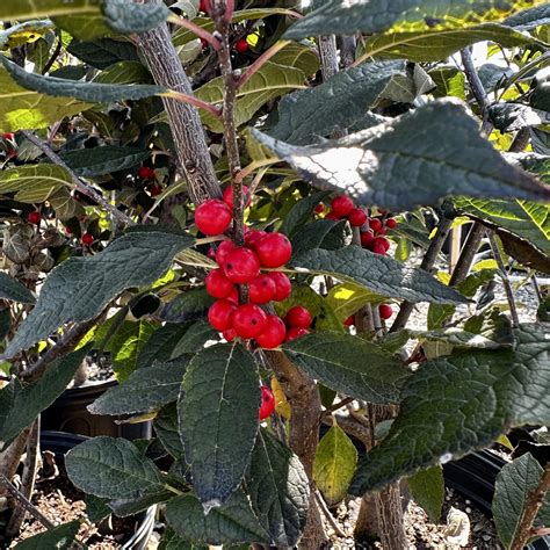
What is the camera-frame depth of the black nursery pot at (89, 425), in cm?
47.0
